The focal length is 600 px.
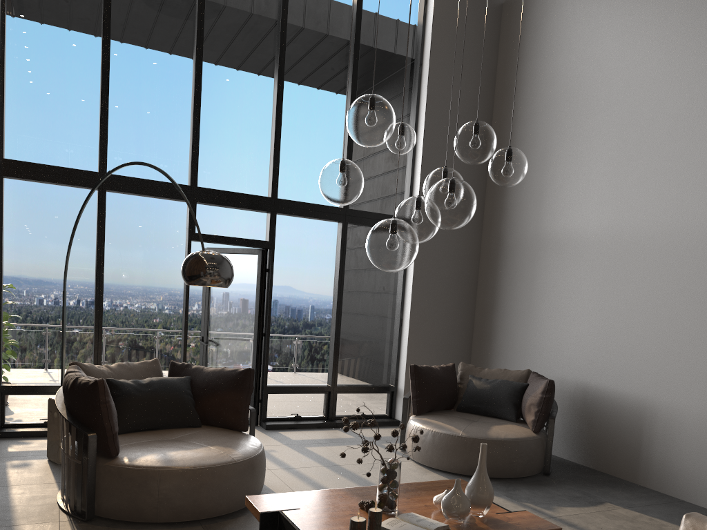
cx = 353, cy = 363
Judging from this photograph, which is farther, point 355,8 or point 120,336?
point 355,8

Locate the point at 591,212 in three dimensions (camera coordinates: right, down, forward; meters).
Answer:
(2.37, -1.50, 6.01)

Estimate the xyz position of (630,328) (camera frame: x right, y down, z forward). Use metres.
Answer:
(2.55, -0.32, 5.58)

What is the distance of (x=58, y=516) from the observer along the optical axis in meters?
3.78

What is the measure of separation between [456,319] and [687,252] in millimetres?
2912

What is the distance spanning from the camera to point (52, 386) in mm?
5782

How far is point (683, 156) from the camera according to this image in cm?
513

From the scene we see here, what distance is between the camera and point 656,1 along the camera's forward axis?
5.39 meters

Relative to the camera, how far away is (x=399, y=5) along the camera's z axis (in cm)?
698

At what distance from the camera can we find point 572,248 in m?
6.22

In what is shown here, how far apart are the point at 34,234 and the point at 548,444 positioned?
16.9ft

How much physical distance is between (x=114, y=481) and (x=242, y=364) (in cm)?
326

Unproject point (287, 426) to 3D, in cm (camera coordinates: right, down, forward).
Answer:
(-74, 70, 674)

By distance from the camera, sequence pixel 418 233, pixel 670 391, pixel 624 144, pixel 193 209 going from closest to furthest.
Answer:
pixel 418 233 < pixel 670 391 < pixel 624 144 < pixel 193 209

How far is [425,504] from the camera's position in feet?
11.1

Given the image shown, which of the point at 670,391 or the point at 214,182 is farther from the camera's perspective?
the point at 214,182

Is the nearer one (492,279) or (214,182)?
(214,182)

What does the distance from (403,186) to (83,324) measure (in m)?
3.93

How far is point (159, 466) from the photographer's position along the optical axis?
3718 millimetres

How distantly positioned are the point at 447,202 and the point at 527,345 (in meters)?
4.39

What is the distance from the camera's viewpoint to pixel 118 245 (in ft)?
19.6

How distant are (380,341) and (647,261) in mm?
3115

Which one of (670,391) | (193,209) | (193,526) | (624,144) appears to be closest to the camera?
(193,526)
